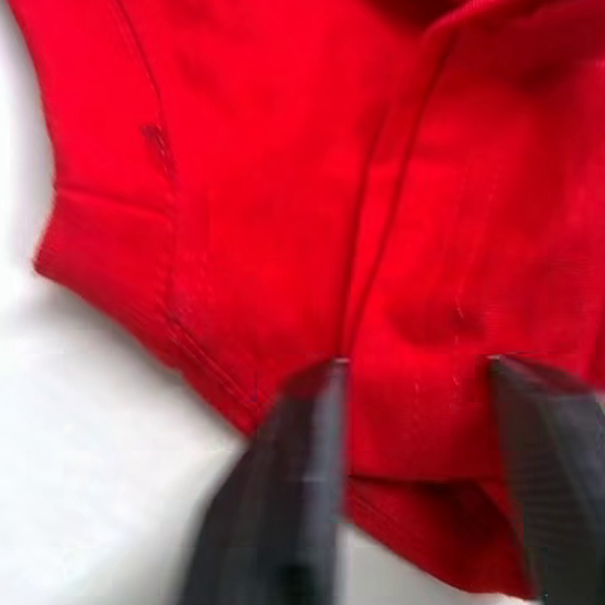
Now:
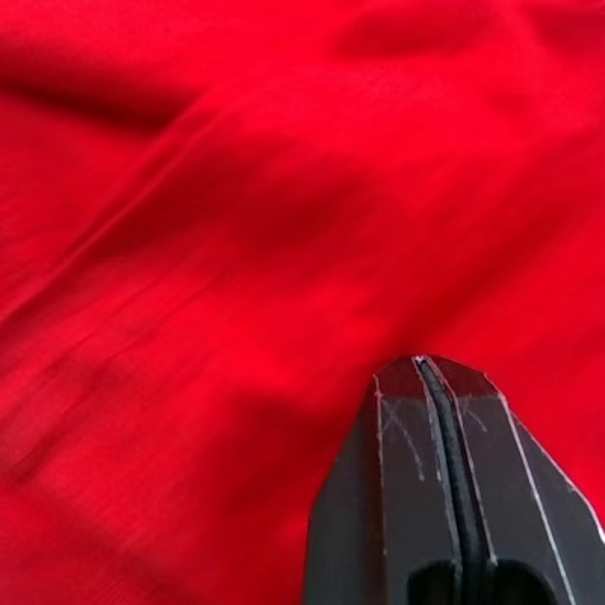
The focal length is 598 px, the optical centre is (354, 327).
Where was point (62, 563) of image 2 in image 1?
[143, 201]
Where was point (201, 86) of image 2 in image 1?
out of view
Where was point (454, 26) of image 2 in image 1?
out of view
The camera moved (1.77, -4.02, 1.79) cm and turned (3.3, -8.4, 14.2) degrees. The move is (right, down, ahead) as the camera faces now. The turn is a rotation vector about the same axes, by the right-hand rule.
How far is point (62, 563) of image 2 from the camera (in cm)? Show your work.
Same point in image 1: (143, 201)
Lens distortion: small
With the camera's turn undone = (143, 201) rotated by (-3.3, 8.4, -14.2) degrees = (219, 283)
Shift in y = 283 - 563 = -280 px
Pixels from centre = 283 - 327 = -44 px
Depth = (focal length * move down - pixels from centre * move ahead) / shift = (598 * (-4.02) - (-44) * 1.79) / (-280) = (-2403.96 - (-78.76)) / (-280) = -2325.2 / (-280) = 8.3 cm
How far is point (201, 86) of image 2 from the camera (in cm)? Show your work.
Same point in image 1: out of view, so can't triangulate
Depth by eye ≈ 9.2 cm
